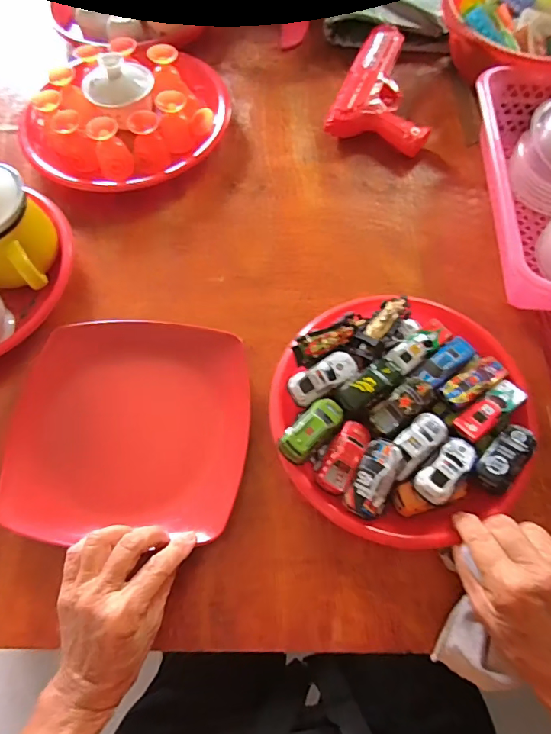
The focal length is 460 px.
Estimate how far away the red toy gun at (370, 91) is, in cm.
59.4
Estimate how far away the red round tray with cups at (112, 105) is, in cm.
56.2
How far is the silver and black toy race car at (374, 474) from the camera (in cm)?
36.5
